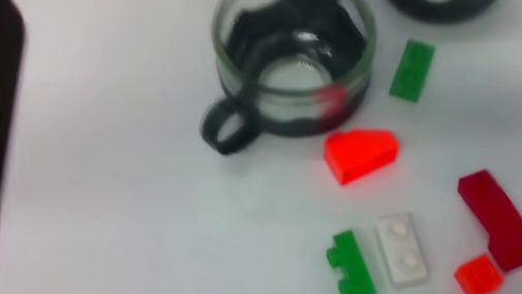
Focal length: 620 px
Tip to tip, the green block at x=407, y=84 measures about 3.2 centimeters.
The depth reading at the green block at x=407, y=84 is 32.6 centimeters.
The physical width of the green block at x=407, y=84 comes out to 1.5 centimeters.
